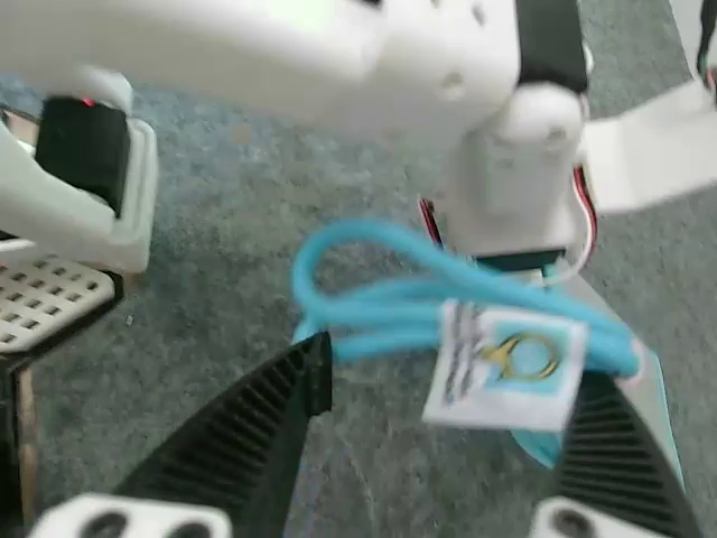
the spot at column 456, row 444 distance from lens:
32 centimeters
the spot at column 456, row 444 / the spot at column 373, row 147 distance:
21 centimeters
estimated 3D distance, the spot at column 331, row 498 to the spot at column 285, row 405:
21 centimeters
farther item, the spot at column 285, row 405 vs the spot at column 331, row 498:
the spot at column 331, row 498
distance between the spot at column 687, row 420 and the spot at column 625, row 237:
15 centimeters
